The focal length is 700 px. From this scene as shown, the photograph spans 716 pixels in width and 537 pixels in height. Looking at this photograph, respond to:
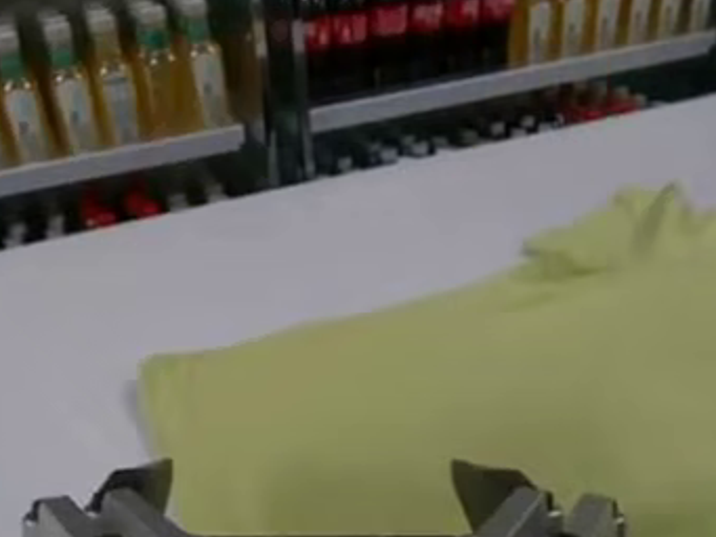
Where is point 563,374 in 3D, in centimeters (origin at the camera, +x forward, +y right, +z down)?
(40.1, 11.3, 6.0)

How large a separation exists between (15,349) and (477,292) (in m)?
0.32

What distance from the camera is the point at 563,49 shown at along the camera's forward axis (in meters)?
1.37

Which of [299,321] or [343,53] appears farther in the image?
[343,53]

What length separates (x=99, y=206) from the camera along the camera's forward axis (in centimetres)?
118.2

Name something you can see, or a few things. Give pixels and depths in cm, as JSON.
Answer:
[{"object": "T-shirt", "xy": [607, 372], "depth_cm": 40.3}]

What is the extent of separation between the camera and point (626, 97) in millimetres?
1663

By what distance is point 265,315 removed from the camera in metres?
0.47

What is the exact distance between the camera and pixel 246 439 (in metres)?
0.36

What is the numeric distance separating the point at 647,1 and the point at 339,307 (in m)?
1.20

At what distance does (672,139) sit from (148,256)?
0.54m

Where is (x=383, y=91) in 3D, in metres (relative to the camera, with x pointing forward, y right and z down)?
(1.248, 0.039, -0.309)

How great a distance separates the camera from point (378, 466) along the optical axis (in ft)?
1.10

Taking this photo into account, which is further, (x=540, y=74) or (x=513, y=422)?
(x=540, y=74)

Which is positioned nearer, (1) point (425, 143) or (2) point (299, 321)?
(2) point (299, 321)

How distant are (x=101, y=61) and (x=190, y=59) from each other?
0.14m

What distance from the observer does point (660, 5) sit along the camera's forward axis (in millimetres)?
1424

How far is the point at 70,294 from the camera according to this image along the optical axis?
50.3 cm
